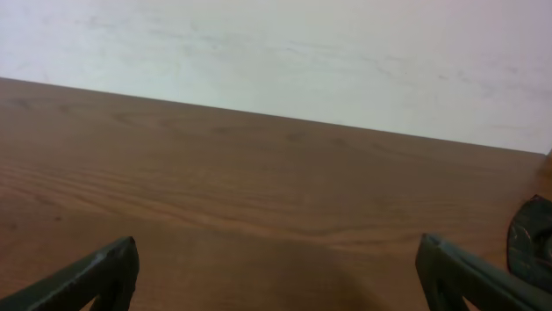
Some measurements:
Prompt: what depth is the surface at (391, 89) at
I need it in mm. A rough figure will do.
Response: 569 mm

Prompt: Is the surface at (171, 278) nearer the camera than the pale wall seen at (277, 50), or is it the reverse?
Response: the surface at (171, 278)

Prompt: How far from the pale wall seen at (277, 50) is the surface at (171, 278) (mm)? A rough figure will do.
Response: 444 mm

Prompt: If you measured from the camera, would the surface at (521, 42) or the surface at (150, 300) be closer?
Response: the surface at (150, 300)

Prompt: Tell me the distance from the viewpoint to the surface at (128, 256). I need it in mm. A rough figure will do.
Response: 90 mm

